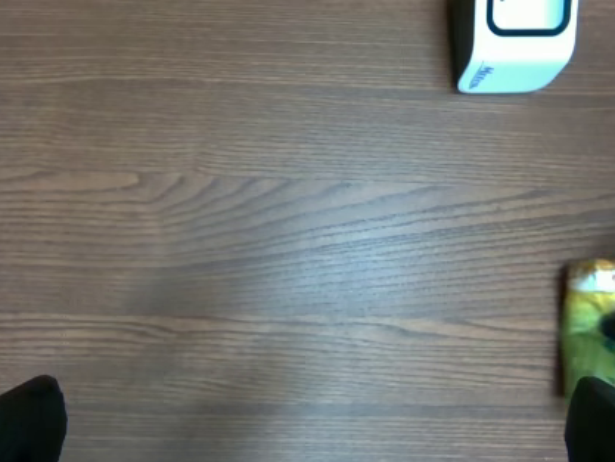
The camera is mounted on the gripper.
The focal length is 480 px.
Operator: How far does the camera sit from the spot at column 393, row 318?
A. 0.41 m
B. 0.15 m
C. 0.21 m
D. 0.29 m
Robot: A.
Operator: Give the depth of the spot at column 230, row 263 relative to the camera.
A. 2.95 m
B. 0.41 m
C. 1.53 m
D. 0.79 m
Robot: B.
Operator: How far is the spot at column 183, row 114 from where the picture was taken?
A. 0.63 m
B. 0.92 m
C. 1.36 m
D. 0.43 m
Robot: D.
